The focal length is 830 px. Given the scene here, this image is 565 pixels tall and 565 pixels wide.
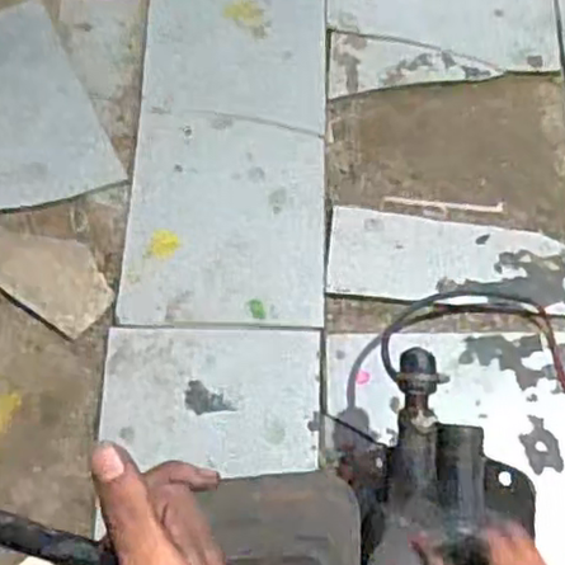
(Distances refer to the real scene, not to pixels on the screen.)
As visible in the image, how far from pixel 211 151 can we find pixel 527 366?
356mm

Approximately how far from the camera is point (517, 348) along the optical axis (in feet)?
2.388

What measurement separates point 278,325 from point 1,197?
29.2 cm

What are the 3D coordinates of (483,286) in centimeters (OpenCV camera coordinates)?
(18.1, 0.3, 74.6)

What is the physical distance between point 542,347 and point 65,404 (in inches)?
16.70

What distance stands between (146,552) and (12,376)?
470mm

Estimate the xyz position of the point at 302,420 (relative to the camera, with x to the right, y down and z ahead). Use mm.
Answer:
(18, 119, 715)

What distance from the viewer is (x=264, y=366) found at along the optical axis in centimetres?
73.1

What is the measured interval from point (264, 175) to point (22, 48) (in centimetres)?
28.4

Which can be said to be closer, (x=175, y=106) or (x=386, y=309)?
(x=386, y=309)

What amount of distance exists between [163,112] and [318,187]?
0.174m

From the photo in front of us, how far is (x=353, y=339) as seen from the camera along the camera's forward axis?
0.738 meters

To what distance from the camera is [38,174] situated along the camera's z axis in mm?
798

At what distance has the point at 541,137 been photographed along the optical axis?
0.791m

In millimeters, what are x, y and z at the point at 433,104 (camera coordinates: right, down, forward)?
(148, -174, 807)

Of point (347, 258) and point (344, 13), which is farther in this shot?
point (344, 13)

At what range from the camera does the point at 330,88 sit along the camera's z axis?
822 mm

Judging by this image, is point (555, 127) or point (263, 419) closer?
point (263, 419)

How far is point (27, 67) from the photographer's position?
0.835 meters

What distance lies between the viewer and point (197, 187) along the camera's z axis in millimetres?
791

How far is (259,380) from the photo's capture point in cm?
72.8
